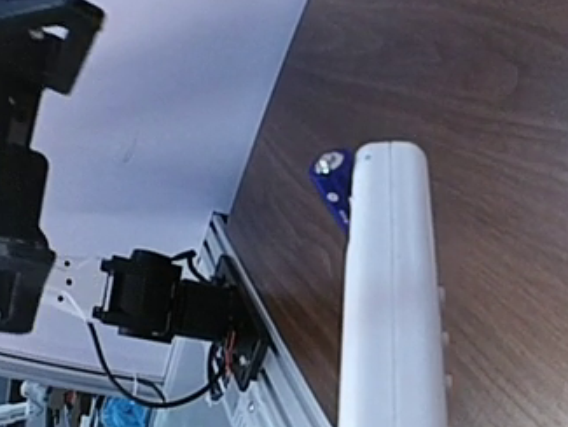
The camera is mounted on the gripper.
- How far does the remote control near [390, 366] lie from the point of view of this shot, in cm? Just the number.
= 9
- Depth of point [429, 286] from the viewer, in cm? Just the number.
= 10
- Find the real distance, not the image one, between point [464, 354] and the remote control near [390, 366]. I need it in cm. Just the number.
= 24
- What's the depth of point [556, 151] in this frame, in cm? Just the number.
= 28
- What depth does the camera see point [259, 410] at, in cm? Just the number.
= 54
